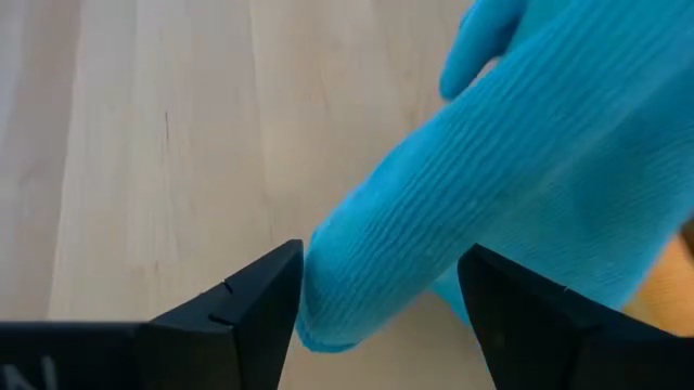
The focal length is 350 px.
Question: Should you shift left or right to be lined up with the towel located at column 477, row 206?
Answer: right

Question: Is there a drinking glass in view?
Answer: No, there is no drinking glass in view.

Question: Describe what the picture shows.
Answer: A piece of bright blue ribbed cloth sits between two black gripper fingers above a pale wooden surface, with a bit of something orange at the right edge.

Question: How far should the fingers shift up or down, in the wrist frame, to be in line with the towel located at column 477, row 206? I need it in centimetres. Digits only. Use signs: + is down.
Answer: -2.7

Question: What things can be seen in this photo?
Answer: Blue ribbed fabric, black gripper fingers, a light wooden surface, and part of something orange.

